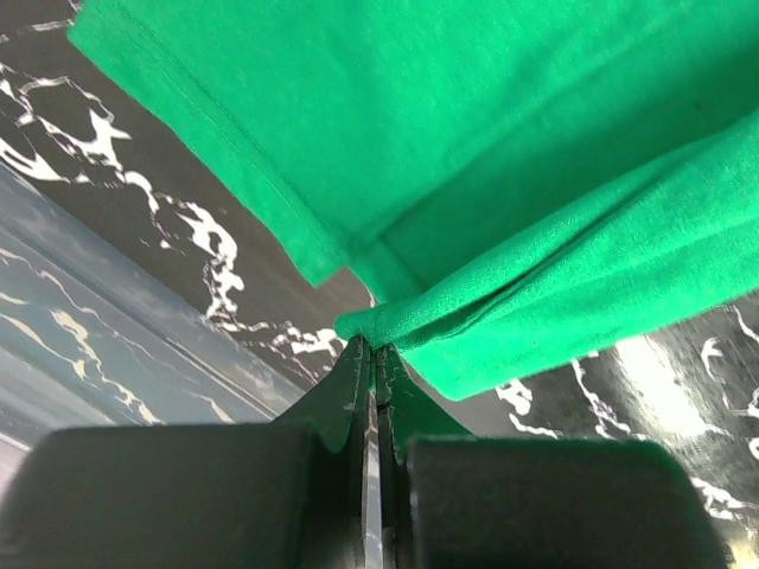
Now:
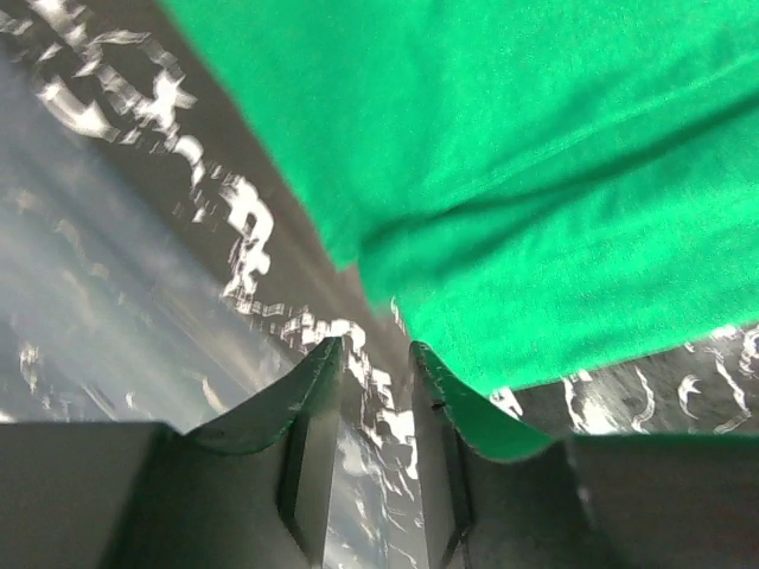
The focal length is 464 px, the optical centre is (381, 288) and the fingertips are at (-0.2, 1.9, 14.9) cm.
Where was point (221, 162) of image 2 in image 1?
[169, 193]
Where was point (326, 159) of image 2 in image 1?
[273, 172]
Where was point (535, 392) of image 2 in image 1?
[542, 378]
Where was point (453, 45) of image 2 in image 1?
[378, 35]
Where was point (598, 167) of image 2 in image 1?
[565, 137]
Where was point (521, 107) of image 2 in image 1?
[465, 88]
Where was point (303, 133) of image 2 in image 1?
[250, 157]
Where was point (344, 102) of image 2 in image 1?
[282, 116]
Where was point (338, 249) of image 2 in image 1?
[309, 265]
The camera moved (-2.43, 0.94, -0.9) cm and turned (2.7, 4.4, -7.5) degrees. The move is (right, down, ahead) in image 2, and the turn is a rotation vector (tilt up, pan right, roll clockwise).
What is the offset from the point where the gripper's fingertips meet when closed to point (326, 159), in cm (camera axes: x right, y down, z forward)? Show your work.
Same point in image 1: (273, 172)
Lens distortion: small
Corrected for the turn = (273, 172) rotated by (-2.7, -4.4, 7.5) degrees = (251, 177)
Shift in x = 251 - 326 = -75 px
Pixels from centre = 251 - 381 = -130 px
Depth = (focal length * move right - pixels from centre * move ahead) / shift = (464 * (-2.43) - (-130) * (-0.9)) / (-75) = (-1127.52 - 117) / (-75) = -1244.52 / (-75) = 16.6 cm
Right of the camera = (x - centre x) * depth / focal length = (326 - 381) * 16.6 / 464 = -2.0 cm
Down from the camera = (y - centre y) * depth / focal length = (159 - 288) * 16.6 / 464 = -4.6 cm
From the fingertips = (right, down, depth) - fingertips = (-2.0, -4.6, 16.6) - (-0.2, 1.9, 14.9) = (-1.8, -6.5, 1.7) cm
Would the fingertips close on that exact spot? no
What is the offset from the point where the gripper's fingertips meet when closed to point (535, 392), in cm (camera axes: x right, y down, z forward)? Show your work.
Same point in image 1: (542, 378)
Lens distortion: small
Corrected for the turn = (542, 378) rotated by (-2.7, -4.4, 7.5) degrees = (490, 416)
Shift in x = 490 - 535 = -45 px
Pixels from centre = 490 - 381 = 109 px
Depth = (focal length * move right - pixels from centre * move ahead) / shift = (464 * (-2.43) - 109 * (-0.9)) / (-45) = (-1127.52 - (-98.1)) / (-45) = -1029.42 / (-45) = 22.9 cm
Right of the camera = (x - centre x) * depth / focal length = (535 - 381) * 22.9 / 464 = 7.6 cm
Down from the camera = (y - centre y) * depth / focal length = (392 - 288) * 22.9 / 464 = 5.1 cm
From the fingertips = (right, down, depth) - fingertips = (7.6, 5.1, 22.9) - (-0.2, 1.9, 14.9) = (7.8, 3.2, 8.0) cm
Would the fingertips close on that exact spot? no
